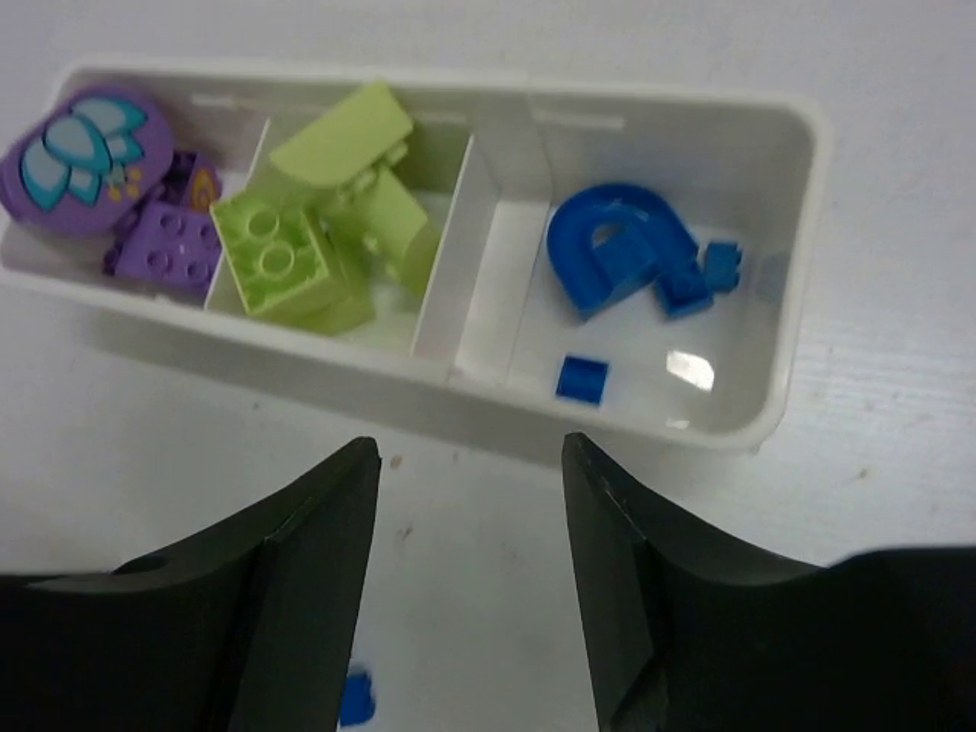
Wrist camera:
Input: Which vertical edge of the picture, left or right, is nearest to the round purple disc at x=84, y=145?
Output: left
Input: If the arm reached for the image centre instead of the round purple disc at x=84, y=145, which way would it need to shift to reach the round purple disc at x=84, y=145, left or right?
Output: left
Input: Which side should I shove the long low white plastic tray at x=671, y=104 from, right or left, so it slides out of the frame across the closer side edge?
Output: left
